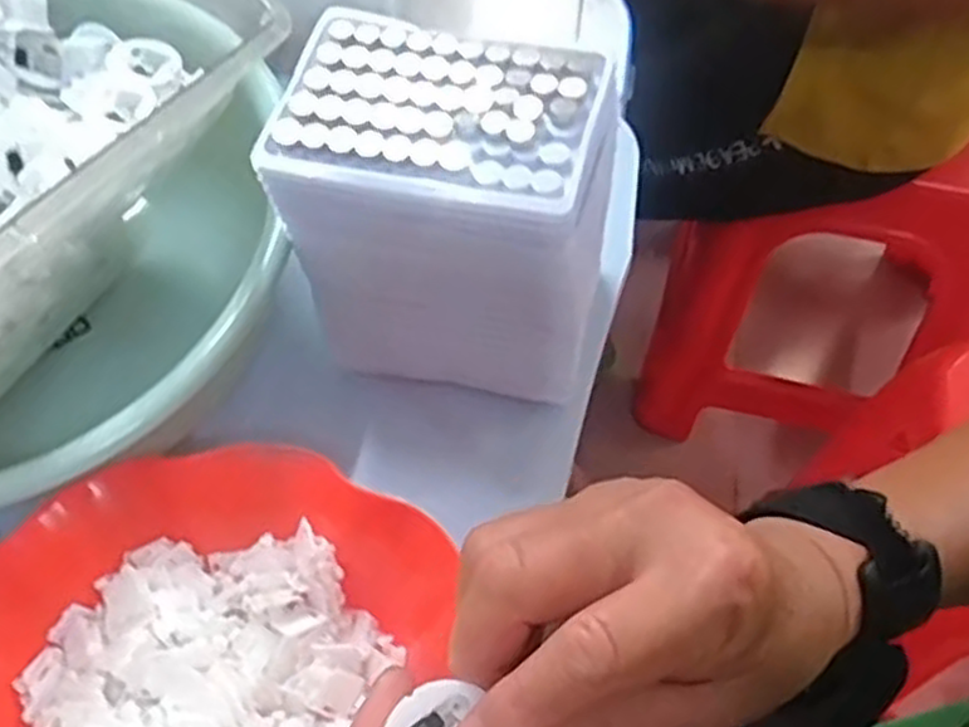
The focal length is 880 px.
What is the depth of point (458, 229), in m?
0.360
